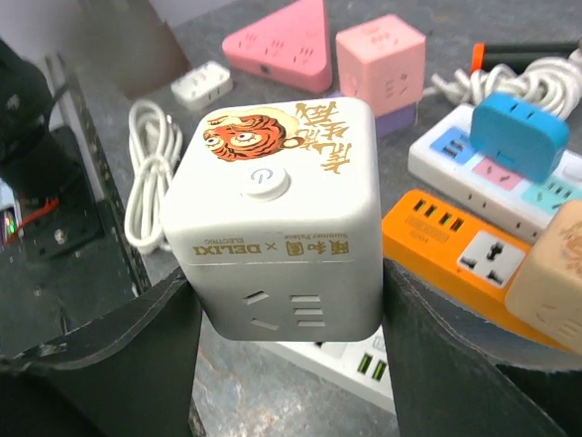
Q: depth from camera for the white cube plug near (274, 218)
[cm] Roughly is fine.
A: Roughly 10 cm.
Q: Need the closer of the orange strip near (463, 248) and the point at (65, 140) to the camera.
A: The orange strip near (463, 248).
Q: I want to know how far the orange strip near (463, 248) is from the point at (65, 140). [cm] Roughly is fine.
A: Roughly 45 cm.
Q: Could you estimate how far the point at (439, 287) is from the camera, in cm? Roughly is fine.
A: Roughly 31 cm.
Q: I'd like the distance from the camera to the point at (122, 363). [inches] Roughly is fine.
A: Roughly 3 in.
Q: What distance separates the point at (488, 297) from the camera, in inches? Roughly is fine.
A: Roughly 11 in.
